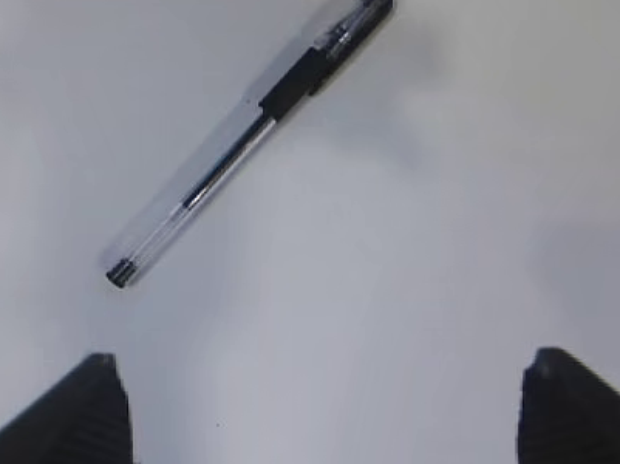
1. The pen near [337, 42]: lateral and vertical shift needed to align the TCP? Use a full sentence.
The horizontal and vertical correction to target the pen near [337, 42] is 0.9 cm to the right and 1.5 cm up.
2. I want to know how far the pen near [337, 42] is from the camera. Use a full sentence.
The range from the camera to the pen near [337, 42] is 27.9 cm.
